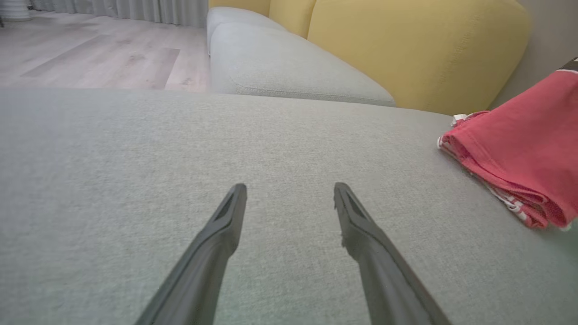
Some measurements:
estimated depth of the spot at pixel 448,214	8.8 inches.
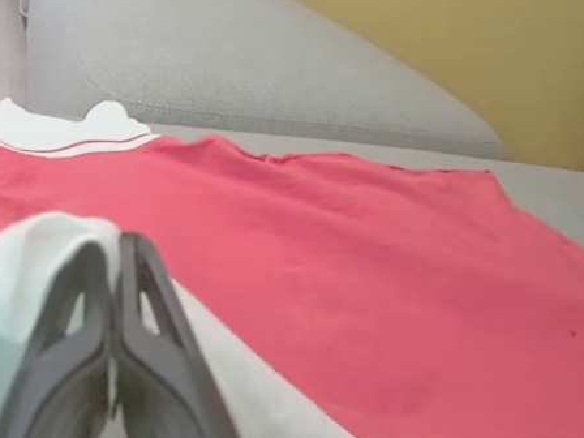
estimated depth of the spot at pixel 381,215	16.3 inches.
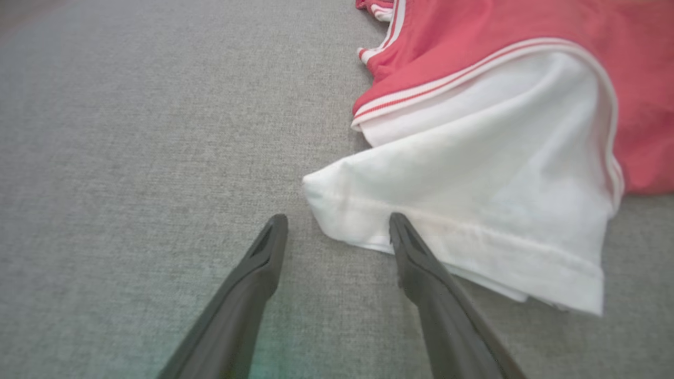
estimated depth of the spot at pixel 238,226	4.1 inches.
